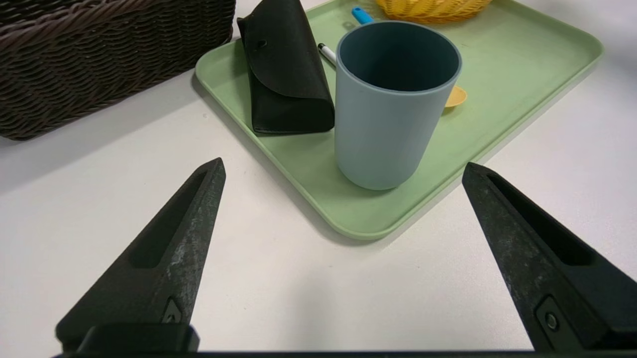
### is the grey-blue cup thinner than 3 centimeters across
Yes or no?
no

### Please report the distance between the lens and the tray. Use cm.
~36.4 centimeters

### How far from the camera would you say the brown basket is, in cm?
~25.5 centimeters

